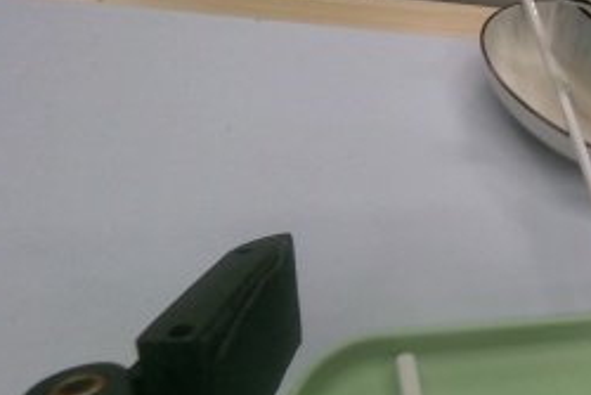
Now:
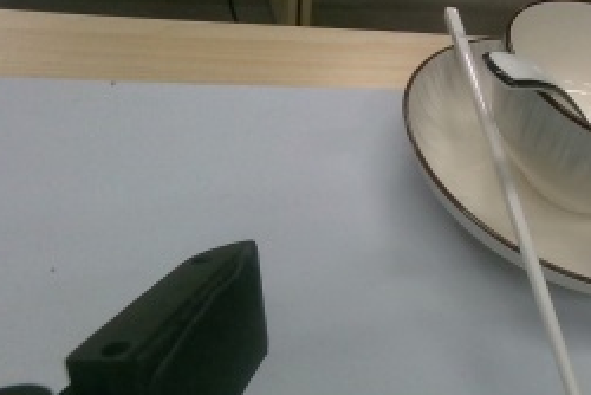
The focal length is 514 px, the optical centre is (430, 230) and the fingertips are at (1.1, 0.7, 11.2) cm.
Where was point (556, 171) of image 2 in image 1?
out of view
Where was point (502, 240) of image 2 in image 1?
[555, 127]
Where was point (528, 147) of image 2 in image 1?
[578, 65]
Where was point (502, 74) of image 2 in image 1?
out of view
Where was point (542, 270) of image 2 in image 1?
[587, 149]
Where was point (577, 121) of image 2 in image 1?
out of view
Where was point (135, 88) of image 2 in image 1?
[275, 25]
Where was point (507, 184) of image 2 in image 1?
[559, 90]
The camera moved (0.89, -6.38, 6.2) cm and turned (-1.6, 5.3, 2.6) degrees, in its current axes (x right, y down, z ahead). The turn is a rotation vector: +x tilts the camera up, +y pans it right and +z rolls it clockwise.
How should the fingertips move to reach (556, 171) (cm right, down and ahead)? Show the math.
Same point in image 1: out of view, so can't triangulate
Estimated depth ~ 20.5 cm
Right of the camera = (x - centre x) * depth / focal length = (556 - 430) * 20.5 / 514 = 5.0 cm
Down from the camera = (y - centre y) * depth / focal length = (171 - 230) * 20.5 / 514 = -2.4 cm
From the fingertips = (right, down, depth) - fingertips = (5.0, -2.4, 20.5) - (1.1, 0.7, 11.2) = (3.9, -3.1, 9.3) cm
Between the fingers? no
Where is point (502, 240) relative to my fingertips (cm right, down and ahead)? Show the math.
Same point in image 1: (555, 127)
Lens distortion: small
With the camera's turn undone = (555, 127) rotated by (1.6, -5.3, -2.6) degrees = (501, 109)
Parallax in y = 109 - 240 = -131 px
Pixels from centre = 109 - 230 = -121 px
Depth = (focal length * move down - pixels from centre * move ahead) / parallax = (514 * (-6.38) - (-121) * 6.2) / (-131) = (-3279.32 - (-750.2)) / (-131) = -2529.12 / (-131) = 19.3 cm
Right of the camera = (x - centre x) * depth / focal length = (502 - 430) * 19.3 / 514 = 2.7 cm
Down from the camera = (y - centre y) * depth / focal length = (240 - 230) * 19.3 / 514 = 0.4 cm
From the fingertips = (right, down, depth) - fingertips = (2.7, 0.4, 19.3) - (1.1, 0.7, 11.2) = (1.6, -0.3, 8.1) cm
Between the fingers? no
